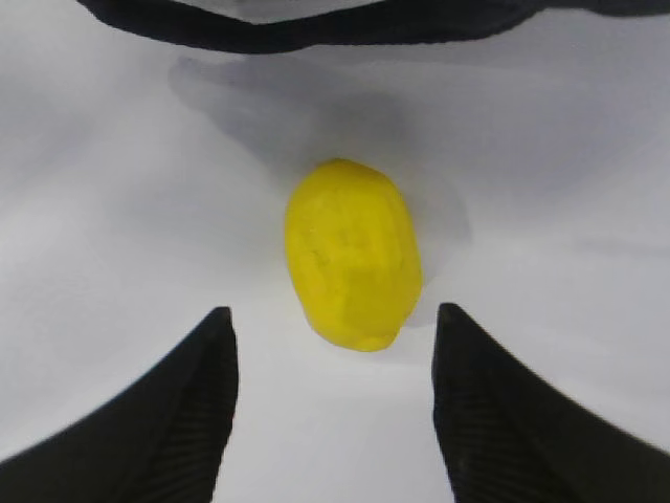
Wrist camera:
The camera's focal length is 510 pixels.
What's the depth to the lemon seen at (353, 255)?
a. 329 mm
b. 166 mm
b
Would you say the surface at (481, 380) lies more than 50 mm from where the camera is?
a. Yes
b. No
a
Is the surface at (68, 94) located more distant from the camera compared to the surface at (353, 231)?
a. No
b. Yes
b
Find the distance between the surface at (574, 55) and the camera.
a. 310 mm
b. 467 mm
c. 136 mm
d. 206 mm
d
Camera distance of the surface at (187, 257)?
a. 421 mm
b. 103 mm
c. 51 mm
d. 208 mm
d
